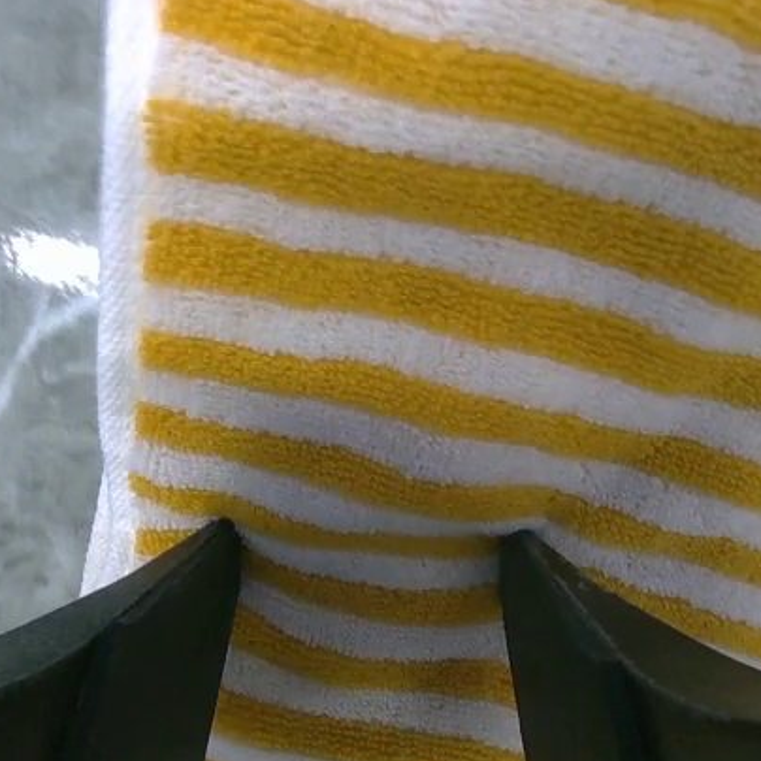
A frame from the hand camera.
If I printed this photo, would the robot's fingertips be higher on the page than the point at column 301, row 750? yes
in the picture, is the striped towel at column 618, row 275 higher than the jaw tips yes
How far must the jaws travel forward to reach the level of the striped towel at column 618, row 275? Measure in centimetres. 2.0 centimetres
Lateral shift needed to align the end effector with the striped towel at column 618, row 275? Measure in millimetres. right 43 millimetres
